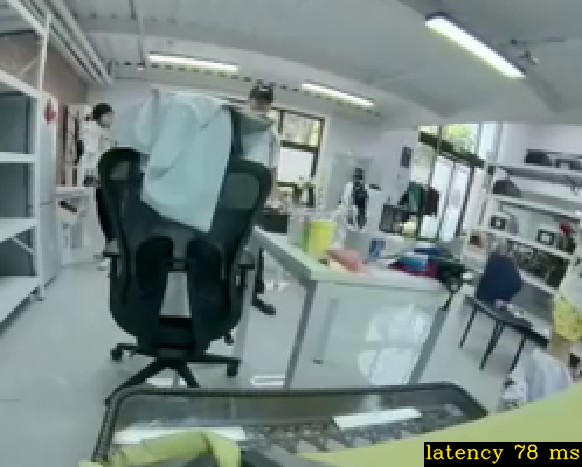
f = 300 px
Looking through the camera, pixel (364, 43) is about 356.0 centimeters away.
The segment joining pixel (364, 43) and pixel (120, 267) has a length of 382.3 centimeters.
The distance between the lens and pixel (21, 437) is 66.4 centimeters.
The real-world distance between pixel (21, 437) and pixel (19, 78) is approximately 206.9 centimeters.
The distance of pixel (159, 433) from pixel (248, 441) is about 11.2 centimeters.
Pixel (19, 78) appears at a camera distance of 143.9 centimeters.
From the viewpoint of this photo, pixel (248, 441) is 31.4 centimeters away.
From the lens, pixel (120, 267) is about 94.3 centimeters away.
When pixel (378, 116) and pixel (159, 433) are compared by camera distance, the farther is pixel (378, 116).
